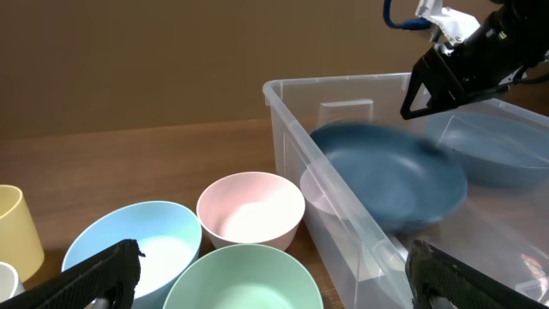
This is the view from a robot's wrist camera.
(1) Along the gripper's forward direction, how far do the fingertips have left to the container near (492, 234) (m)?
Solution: 0.184
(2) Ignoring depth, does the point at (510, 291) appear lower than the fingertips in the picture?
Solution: Yes.
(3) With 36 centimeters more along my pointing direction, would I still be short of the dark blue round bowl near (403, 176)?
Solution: No.
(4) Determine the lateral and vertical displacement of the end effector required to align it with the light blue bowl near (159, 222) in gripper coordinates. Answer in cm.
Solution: left 13.1 and down 13.4
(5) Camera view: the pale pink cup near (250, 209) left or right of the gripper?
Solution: left
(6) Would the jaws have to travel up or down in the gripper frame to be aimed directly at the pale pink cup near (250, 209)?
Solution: down
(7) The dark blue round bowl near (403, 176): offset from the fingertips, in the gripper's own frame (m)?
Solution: right 0.173, down 0.118 and forward 0.254
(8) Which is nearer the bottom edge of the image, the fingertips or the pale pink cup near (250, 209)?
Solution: The fingertips.
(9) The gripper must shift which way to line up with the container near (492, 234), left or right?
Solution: right
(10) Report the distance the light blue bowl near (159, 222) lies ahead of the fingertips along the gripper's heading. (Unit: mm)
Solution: 177
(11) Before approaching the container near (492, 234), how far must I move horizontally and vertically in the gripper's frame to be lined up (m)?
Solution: right 0.260 and down 0.157
